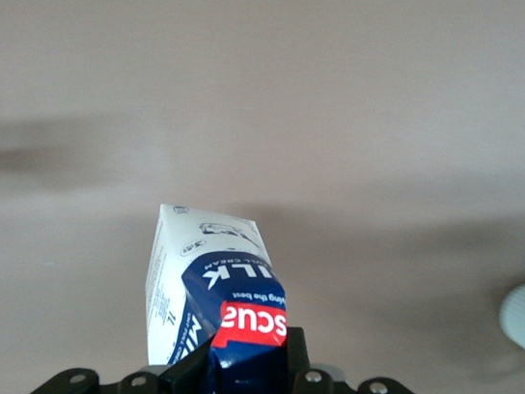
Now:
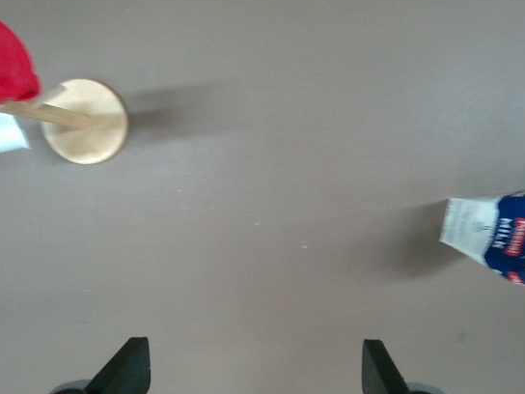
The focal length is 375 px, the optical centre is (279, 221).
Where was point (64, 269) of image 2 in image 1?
out of view
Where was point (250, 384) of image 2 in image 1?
out of view
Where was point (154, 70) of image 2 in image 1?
[15, 92]
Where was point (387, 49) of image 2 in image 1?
[348, 83]
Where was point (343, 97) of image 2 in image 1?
[283, 145]
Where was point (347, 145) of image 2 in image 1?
[288, 212]
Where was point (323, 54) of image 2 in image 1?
[258, 85]
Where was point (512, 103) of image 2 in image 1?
[515, 167]
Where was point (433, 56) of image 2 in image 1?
[411, 97]
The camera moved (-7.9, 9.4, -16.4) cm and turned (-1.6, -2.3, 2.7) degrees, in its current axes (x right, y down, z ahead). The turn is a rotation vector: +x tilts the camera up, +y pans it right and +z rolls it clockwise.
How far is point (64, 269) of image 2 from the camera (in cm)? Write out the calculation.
In image 1: out of view, so can't triangulate
Depth by eye ~ 60.5 cm
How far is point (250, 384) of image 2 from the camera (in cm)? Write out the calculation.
In image 1: out of view, so can't triangulate
Depth by eye ~ 63.4 cm
